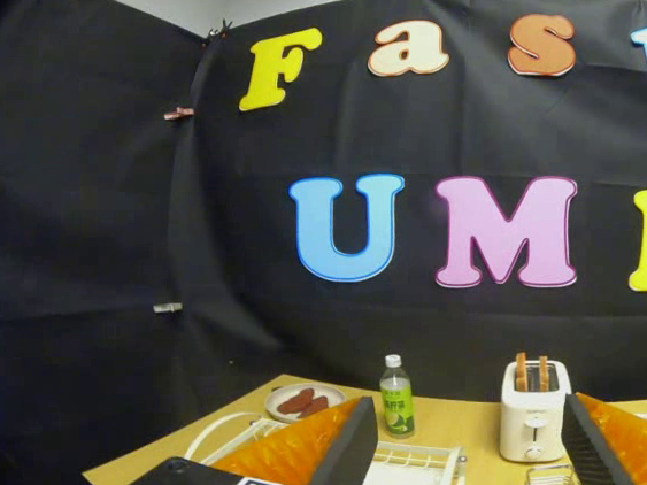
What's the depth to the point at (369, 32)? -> It's roughly 39.5 inches from the lens.
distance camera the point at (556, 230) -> Close to 30.5 inches.
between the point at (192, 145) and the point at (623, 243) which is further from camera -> The point at (192, 145) is farther.
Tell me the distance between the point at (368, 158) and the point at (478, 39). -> I get 20.2 inches.
